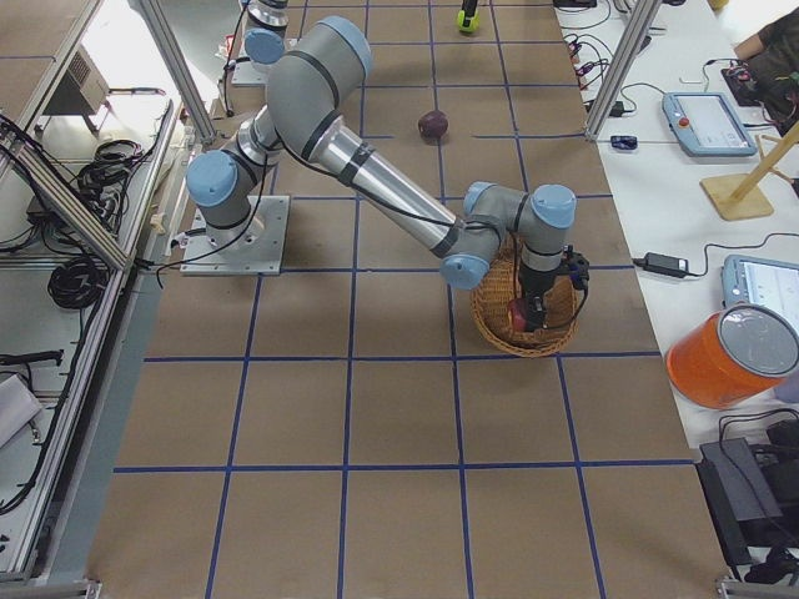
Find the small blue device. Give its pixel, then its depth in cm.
(617, 141), 149.5 cm
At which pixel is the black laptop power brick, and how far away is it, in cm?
(672, 266), 124.8 cm
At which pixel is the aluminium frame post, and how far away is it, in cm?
(639, 26), 110.1 cm
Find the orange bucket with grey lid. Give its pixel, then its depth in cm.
(734, 355), 92.0 cm
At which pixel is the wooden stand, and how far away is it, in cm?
(734, 196), 137.4 cm
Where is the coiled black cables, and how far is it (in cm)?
(75, 282), 199.2 cm
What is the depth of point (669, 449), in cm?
95.8
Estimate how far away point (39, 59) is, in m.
1.567
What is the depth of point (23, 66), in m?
1.555
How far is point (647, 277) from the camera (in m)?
1.256
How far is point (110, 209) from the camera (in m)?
2.087
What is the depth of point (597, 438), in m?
0.972
